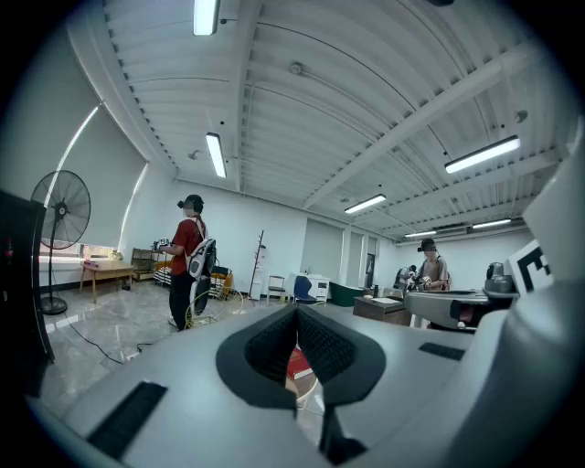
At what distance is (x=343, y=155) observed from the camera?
2034mm

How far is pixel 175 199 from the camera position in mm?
3036

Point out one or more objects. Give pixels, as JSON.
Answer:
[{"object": "red book", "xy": [301, 366]}]

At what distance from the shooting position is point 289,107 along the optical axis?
1360 mm

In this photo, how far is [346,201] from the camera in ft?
9.748

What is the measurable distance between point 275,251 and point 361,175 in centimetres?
279.4

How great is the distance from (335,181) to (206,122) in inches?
98.65

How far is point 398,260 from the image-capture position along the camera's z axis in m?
5.236

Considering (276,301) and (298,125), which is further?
(276,301)

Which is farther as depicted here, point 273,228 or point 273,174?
point 273,228

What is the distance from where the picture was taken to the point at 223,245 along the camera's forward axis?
335.2 cm

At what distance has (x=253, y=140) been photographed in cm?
197.8

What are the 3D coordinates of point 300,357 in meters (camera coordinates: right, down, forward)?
(0.031, 0.782, 0.705)

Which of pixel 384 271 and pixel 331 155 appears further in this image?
pixel 384 271

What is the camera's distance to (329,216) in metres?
4.305

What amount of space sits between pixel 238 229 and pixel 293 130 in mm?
2731

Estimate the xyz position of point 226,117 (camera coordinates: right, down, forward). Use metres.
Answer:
(-1.000, -1.701, 1.525)

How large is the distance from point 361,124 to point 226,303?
3.766 m
